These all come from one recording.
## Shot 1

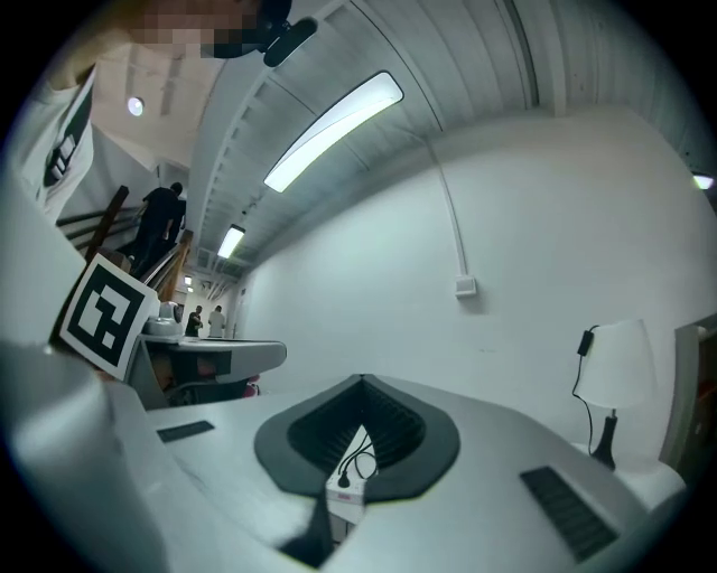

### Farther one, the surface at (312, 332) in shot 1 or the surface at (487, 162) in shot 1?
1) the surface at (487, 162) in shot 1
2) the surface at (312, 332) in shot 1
2

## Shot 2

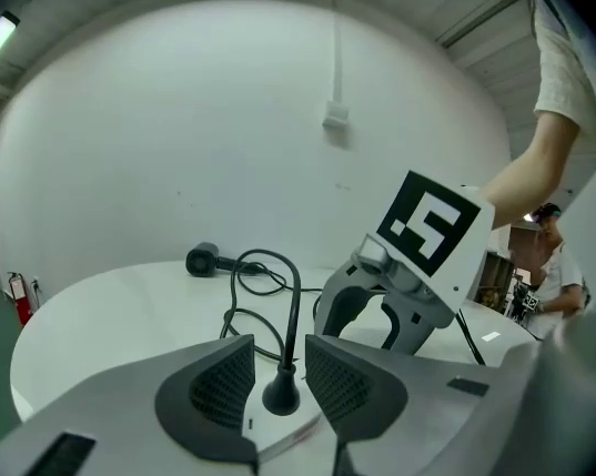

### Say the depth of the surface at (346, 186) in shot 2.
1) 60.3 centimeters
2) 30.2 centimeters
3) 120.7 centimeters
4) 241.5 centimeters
1

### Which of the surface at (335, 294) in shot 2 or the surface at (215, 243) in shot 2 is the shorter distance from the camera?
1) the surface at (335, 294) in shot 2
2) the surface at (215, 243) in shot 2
1

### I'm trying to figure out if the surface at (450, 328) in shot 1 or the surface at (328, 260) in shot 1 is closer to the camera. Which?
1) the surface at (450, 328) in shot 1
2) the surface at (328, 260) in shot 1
1

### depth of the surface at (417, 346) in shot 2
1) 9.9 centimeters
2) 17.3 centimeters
1

